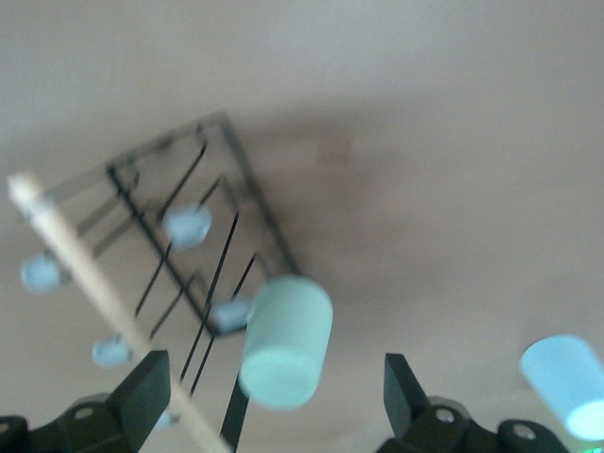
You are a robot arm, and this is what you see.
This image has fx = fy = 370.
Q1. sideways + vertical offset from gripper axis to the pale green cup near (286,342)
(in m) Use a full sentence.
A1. The alignment correction needed for the pale green cup near (286,342) in the tool frame is 0.001m to the left and 0.033m down.

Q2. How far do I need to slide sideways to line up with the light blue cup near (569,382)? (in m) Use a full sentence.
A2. The side offset from the fingertips to the light blue cup near (569,382) works out to 0.282m to the right.

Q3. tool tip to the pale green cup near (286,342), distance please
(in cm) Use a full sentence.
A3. The pale green cup near (286,342) is located 10.1cm from the end effector's fingertips.

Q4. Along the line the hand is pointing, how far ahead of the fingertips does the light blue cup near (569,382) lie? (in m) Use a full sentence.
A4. Along the gripper's pointing direction, the light blue cup near (569,382) lies ahead of the fingertips by 0.189m.

